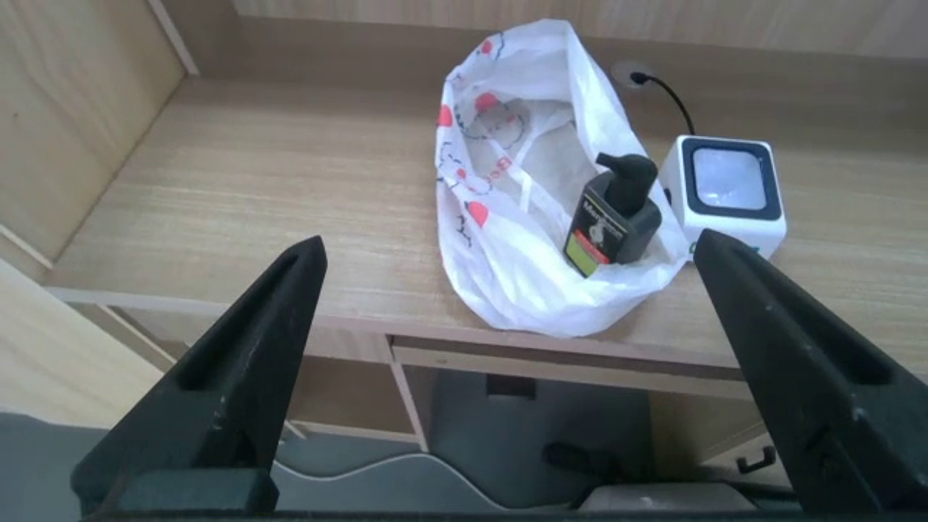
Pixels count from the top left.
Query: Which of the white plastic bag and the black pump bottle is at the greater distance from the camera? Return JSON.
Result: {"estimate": "white plastic bag"}
